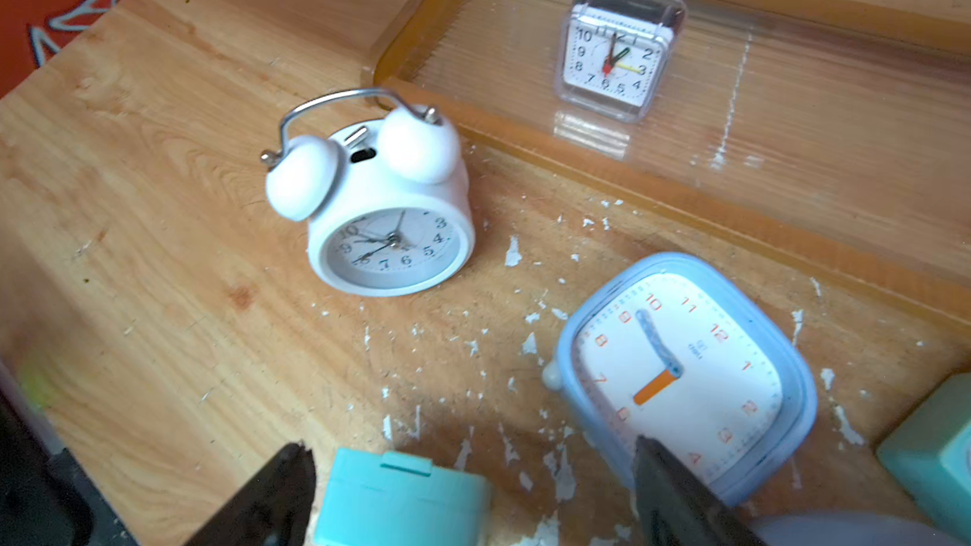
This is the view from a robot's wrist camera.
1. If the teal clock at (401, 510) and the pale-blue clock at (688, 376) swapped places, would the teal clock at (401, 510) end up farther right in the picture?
yes
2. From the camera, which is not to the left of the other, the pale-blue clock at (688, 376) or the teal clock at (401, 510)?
the pale-blue clock
